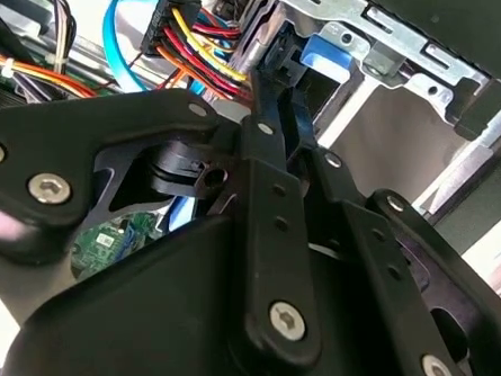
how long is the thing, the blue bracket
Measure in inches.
Around 0.7 in.
